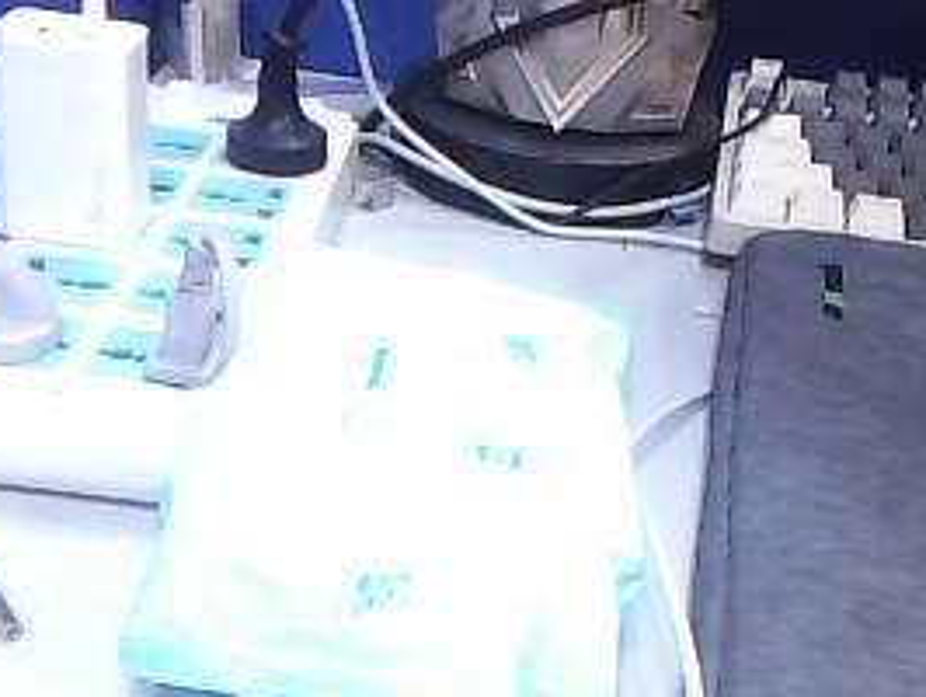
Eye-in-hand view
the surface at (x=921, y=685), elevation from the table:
22 mm
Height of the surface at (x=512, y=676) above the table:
36 mm
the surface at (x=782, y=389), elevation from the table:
21 mm
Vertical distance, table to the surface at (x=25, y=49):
96 mm
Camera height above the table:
263 mm
